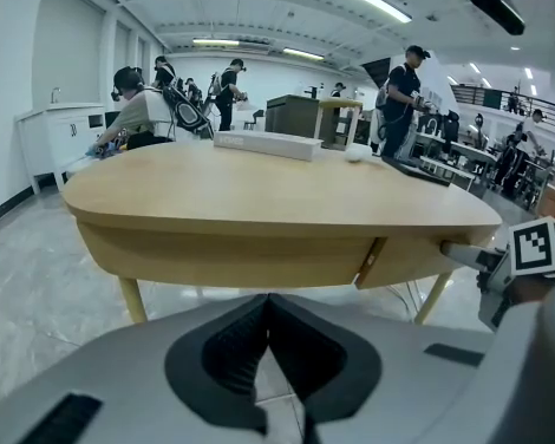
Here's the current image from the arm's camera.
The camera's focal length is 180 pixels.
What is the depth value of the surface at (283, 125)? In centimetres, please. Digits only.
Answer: 138.9
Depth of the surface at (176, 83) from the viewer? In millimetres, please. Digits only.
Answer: 2153
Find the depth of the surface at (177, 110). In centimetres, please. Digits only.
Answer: 98.6
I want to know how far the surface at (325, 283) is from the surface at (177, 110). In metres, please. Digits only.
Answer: 1.361
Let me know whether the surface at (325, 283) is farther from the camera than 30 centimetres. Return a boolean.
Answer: false
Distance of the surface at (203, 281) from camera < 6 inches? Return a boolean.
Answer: false
